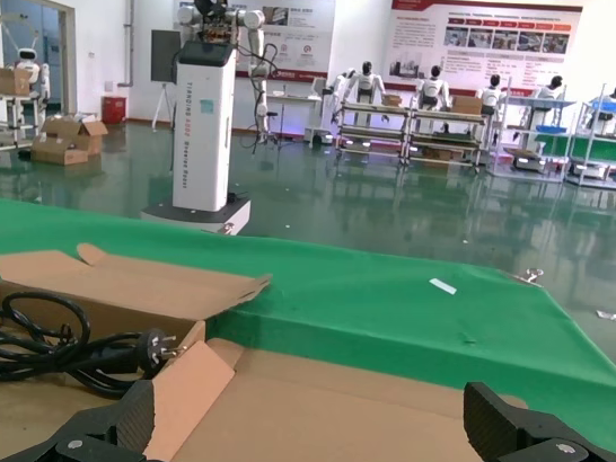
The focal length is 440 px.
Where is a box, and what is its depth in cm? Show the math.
Location: (465, 105)
Edge pixels: (452, 103), (481, 107)
Apparent size = sqrt((481 - 452)^2 + (107 - 103)^2) = 29 px
True size ≈ 36.7 cm
Distance = focal length * true size / apparent size = 440 * 36.7 / 29 = 556.8 cm
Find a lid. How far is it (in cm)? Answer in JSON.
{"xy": [156, 287], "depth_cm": 58.4}
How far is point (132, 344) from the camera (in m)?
0.408
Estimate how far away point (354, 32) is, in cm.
622.4
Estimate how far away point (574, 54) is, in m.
5.765
